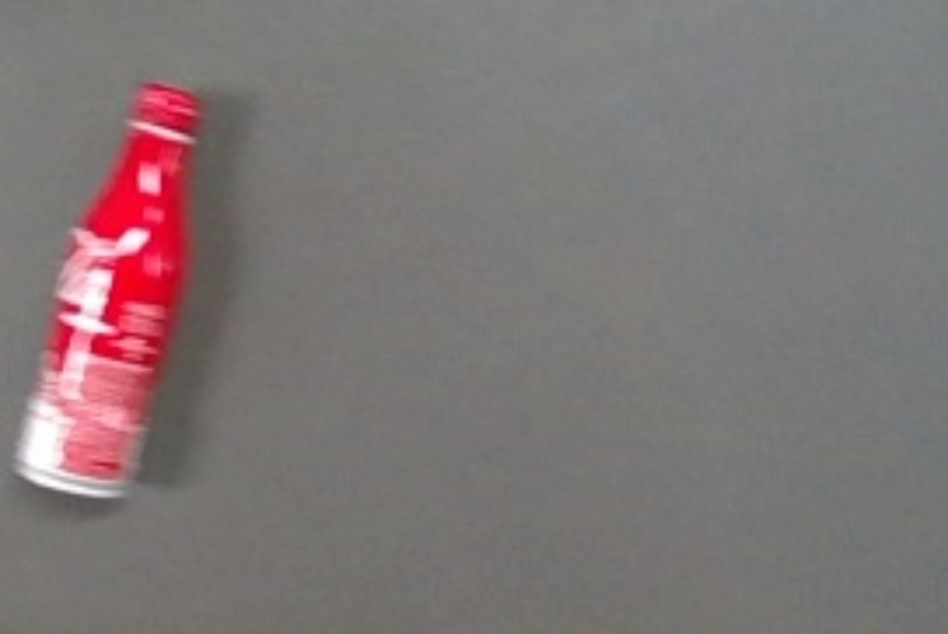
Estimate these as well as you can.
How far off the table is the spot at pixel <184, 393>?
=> Its height is 0 millimeters.
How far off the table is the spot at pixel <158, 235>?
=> Its height is 40 millimeters.
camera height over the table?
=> The camera is at 650 millimeters.
